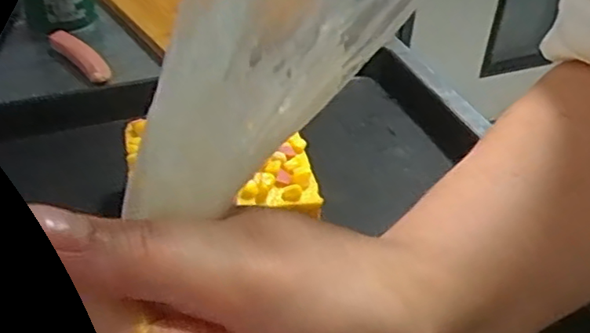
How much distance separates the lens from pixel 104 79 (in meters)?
0.57

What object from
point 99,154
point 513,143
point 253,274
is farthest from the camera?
point 99,154

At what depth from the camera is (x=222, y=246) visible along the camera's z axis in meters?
0.16

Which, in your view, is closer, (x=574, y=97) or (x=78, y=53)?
(x=574, y=97)

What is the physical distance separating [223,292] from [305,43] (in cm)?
7.0

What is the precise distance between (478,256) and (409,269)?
0.03m

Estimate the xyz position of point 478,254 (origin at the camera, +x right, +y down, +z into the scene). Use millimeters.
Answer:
(61, 29, 205)

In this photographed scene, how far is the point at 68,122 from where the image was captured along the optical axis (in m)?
0.51

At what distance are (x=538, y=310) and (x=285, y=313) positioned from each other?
12.4 centimetres

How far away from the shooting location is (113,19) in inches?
26.10

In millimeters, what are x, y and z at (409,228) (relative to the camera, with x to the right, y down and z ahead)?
(40, 21, 217)

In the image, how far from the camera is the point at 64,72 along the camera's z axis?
56.9 cm

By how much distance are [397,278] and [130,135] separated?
0.905 feet

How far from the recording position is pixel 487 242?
0.690 feet

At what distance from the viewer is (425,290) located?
0.616 ft

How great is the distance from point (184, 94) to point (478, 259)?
111 millimetres

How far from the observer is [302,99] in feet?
0.58

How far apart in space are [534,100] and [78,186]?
394 mm

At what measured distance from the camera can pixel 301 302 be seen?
0.16 meters

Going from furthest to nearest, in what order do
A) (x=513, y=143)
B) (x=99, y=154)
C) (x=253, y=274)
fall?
1. (x=99, y=154)
2. (x=513, y=143)
3. (x=253, y=274)

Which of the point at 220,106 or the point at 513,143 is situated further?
the point at 513,143

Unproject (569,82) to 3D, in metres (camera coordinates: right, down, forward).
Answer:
(0.129, -0.040, 0.292)
